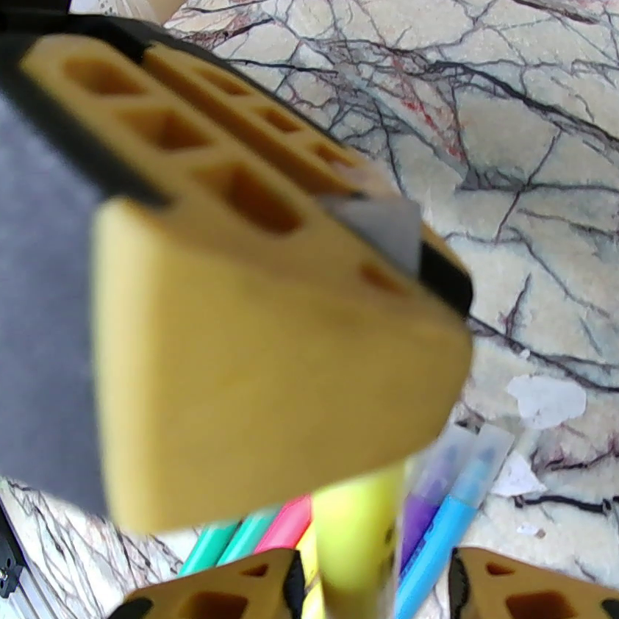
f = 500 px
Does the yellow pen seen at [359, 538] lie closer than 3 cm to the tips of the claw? yes
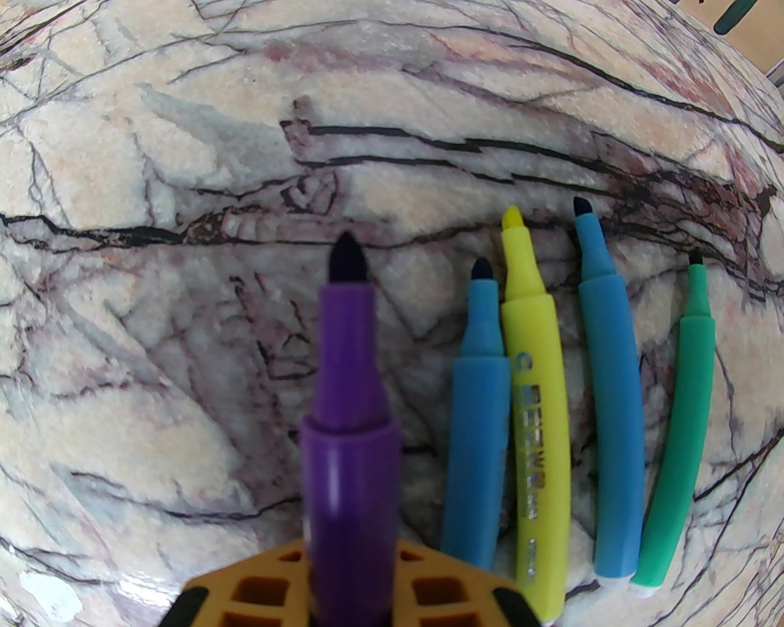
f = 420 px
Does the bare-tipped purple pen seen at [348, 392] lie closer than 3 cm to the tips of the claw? no
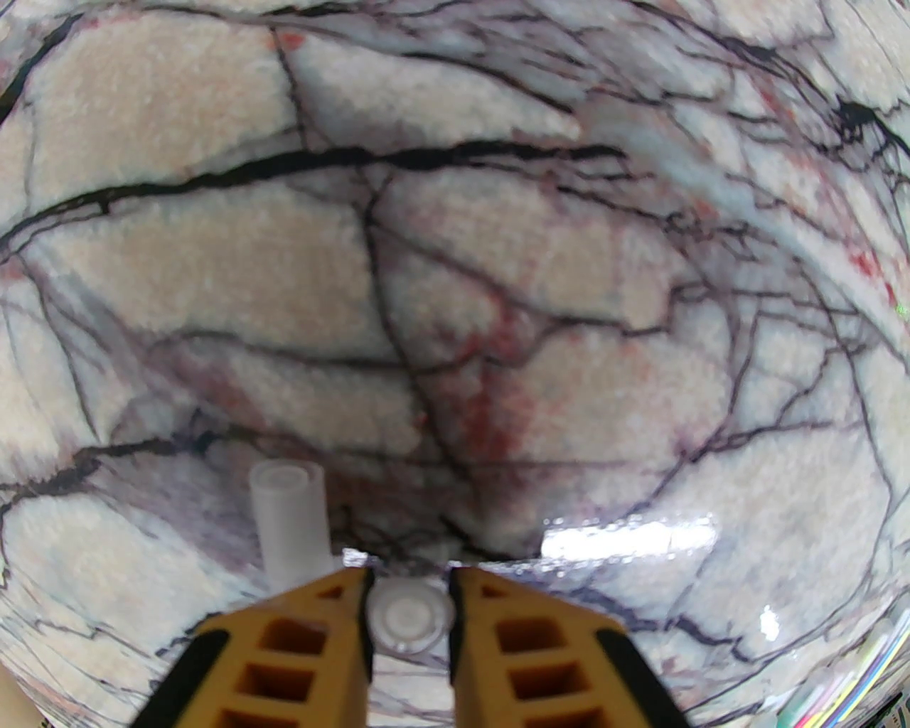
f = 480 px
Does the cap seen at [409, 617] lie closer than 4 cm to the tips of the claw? yes
